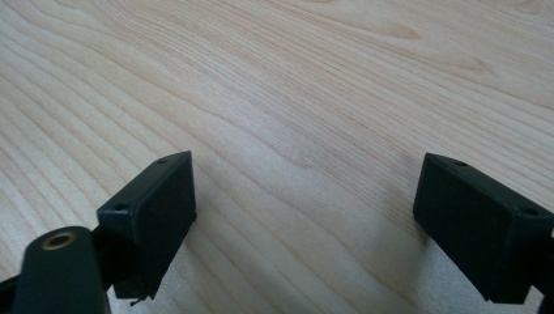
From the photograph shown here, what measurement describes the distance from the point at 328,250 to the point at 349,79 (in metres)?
0.077

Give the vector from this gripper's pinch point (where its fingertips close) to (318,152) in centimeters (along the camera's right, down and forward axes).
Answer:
(0.8, -0.8, 0.0)

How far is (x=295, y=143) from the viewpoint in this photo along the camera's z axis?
0.374 ft

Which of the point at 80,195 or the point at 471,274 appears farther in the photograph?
the point at 80,195

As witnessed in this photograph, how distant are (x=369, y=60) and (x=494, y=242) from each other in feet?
0.321

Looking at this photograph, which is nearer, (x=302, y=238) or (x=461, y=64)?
(x=302, y=238)

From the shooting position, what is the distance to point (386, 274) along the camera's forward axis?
0.091 m

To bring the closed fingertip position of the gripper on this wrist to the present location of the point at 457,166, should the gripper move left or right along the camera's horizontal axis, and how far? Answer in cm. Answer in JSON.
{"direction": "right", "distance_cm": 4.0}

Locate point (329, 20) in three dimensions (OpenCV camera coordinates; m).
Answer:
(0.028, -0.072, 0.149)

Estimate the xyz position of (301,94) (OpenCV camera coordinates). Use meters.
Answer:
(0.011, -0.027, 0.126)

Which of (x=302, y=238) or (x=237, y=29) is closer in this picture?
(x=302, y=238)

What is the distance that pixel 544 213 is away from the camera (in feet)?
0.187

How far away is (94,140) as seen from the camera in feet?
0.378

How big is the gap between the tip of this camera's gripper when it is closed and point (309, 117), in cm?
2.5

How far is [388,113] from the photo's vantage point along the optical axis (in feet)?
0.396

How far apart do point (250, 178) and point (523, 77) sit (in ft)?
0.436

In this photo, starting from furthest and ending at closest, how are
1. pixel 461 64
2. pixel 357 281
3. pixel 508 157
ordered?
pixel 461 64 > pixel 508 157 > pixel 357 281

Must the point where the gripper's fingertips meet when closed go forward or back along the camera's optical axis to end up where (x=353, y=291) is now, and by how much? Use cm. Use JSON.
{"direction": "back", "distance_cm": 2.3}

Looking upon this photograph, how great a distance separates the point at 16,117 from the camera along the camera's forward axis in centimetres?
12.1

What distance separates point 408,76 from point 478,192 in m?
0.080

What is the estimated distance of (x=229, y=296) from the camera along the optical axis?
0.089 meters

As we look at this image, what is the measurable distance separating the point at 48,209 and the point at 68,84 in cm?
6.1

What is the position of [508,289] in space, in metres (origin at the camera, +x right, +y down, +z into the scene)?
(0.050, 0.028, 0.060)

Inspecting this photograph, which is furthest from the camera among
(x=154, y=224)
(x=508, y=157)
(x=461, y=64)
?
(x=461, y=64)

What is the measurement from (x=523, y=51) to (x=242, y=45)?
137 mm

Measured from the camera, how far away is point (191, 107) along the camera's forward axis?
0.402ft

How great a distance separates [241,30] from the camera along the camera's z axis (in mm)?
146
